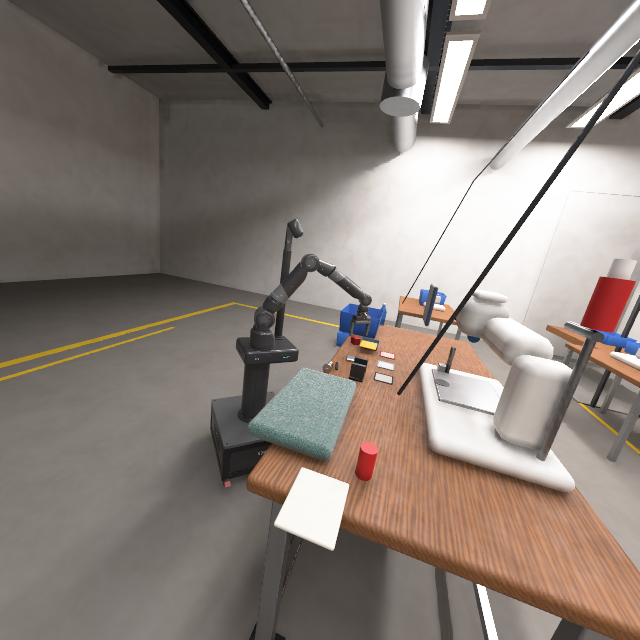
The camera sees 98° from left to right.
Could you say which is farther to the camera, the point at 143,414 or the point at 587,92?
the point at 587,92

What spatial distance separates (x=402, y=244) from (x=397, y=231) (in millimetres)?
302

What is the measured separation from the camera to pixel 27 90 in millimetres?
4726

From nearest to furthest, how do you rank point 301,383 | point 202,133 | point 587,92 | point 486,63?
point 301,383
point 486,63
point 587,92
point 202,133

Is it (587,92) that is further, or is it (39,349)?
(587,92)

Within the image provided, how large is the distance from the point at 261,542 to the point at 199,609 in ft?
1.108

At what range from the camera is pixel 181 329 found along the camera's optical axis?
4008mm

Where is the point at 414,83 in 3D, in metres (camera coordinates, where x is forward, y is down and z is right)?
(3.525, -3.015, 1.205)

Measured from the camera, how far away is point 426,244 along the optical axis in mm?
5929

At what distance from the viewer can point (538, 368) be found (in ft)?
2.809

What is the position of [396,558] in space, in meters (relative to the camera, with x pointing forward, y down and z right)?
(1.402, 1.209, 0.388)

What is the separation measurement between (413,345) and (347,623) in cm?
151.2

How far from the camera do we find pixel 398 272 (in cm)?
621.2

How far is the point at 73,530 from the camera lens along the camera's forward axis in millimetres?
1311

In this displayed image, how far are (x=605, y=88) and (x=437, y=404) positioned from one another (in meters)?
6.367

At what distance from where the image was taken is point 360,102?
5721 millimetres

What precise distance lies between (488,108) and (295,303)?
5.398 metres

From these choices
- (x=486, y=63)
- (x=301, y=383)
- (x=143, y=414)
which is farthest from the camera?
(x=486, y=63)

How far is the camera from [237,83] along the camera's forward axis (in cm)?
536.5

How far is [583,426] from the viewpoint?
9.798 feet

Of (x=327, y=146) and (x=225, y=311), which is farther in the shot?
(x=327, y=146)

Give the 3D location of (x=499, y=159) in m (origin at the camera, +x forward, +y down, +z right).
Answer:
(4.854, -2.818, 3.151)

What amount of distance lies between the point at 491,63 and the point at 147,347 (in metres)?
5.981
